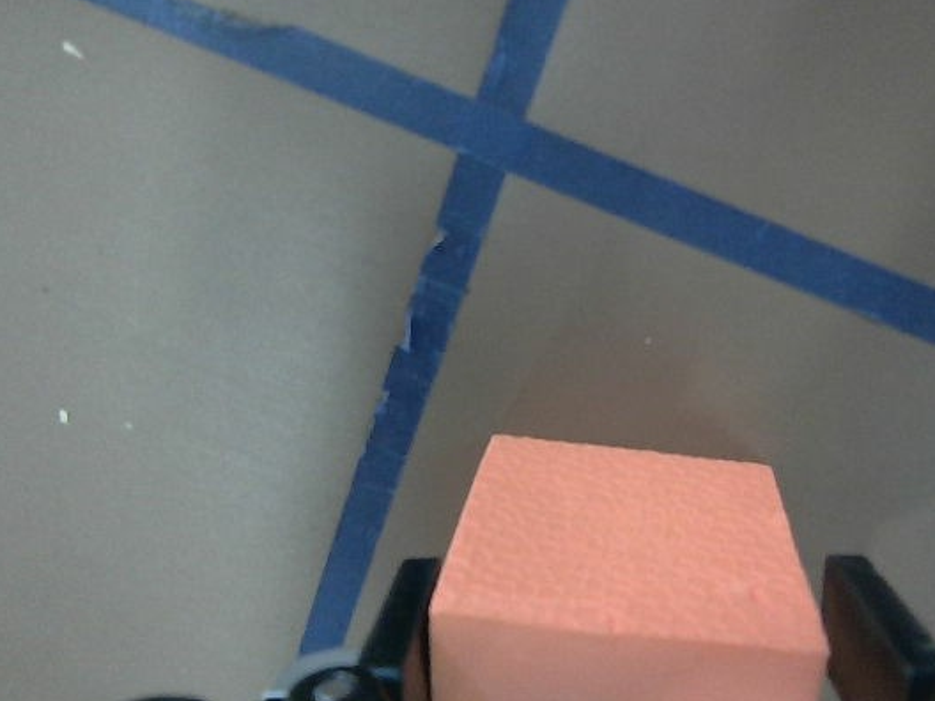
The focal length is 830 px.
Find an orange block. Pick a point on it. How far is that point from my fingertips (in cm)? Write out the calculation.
Where the fingertips would meet: pixel (633, 594), depth ≈ 15.9 cm
Orange block: pixel (627, 645), depth ≈ 12.9 cm
Forward = object depth - fingertip depth = 12.9 - 15.9 = -3.0 cm
Right of the fingertips ≈ -0.3 cm
Down from the fingertips ≈ 0.0 cm
Distance = √(forward² + right² + down²) = √((-3.0)² + (-0.3)² + 0.0²) = 3.0 cm
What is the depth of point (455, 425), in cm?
17.8
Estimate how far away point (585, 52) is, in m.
0.15
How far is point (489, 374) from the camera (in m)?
0.17
